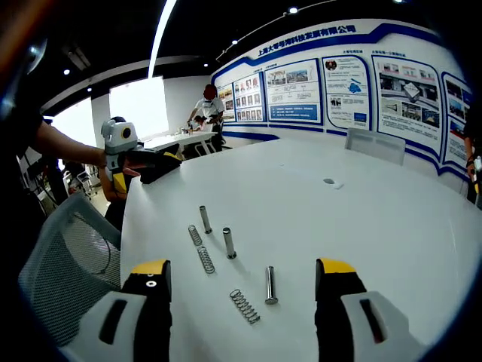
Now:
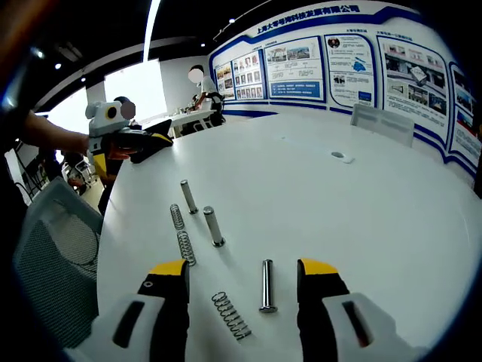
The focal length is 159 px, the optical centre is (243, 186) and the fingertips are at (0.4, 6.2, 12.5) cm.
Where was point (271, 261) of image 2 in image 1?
[272, 267]
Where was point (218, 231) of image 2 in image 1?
[232, 246]
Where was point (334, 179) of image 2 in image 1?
[325, 203]
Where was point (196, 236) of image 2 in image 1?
[213, 250]
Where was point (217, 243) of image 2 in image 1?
[230, 256]
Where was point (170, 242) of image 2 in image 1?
[191, 255]
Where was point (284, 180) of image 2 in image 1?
[283, 206]
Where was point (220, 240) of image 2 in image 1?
[233, 253]
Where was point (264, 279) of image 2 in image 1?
[267, 279]
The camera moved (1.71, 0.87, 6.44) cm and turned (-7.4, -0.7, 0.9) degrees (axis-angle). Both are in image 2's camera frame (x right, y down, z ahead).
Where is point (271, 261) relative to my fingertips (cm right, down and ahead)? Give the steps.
Match in image 1: (272, 267)
Lens distortion: too large to triangulate
Depth by eye ≈ 15.8 cm
Right of the camera ≈ 3.0 cm
Down from the camera ≈ 8.1 cm
From the fingertips = (right, down, depth) - fingertips = (3.0, 8.1, 15.8) - (0.4, 6.2, 12.5) = (2.6, 1.9, 3.3) cm
Between the fingers? no
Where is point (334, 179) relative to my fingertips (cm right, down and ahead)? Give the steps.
Match in image 1: (325, 203)
Lens distortion: too large to triangulate
Depth by eye ≈ 29.1 cm
Right of the camera ≈ 18.8 cm
Down from the camera ≈ -1.5 cm
From the fingertips = (right, down, depth) - fingertips = (18.8, -1.5, 29.1) - (0.4, 6.2, 12.5) = (18.4, -7.7, 16.6) cm
Between the fingers? no
